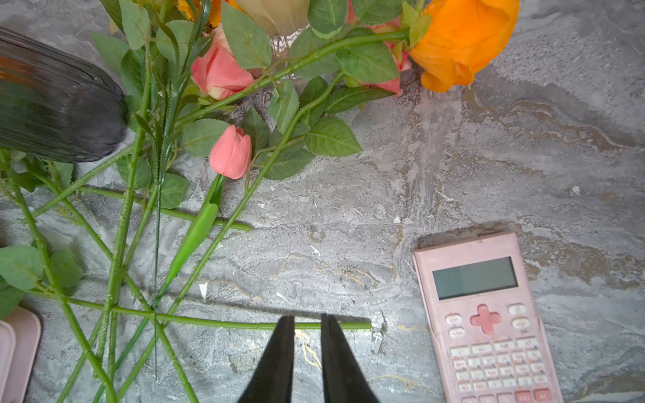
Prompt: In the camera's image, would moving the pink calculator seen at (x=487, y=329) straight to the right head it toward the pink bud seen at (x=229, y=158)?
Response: no

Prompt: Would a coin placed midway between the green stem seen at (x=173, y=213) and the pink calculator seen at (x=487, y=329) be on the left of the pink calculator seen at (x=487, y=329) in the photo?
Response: yes

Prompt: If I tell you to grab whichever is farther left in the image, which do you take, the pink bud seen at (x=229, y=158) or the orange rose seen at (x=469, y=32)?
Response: the pink bud

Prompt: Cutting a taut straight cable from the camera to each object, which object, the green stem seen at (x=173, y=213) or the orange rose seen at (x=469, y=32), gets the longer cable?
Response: the green stem

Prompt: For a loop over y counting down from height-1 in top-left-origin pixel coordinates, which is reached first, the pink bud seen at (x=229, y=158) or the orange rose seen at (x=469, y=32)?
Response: the pink bud

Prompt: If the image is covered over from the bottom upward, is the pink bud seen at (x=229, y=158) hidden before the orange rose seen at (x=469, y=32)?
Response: yes

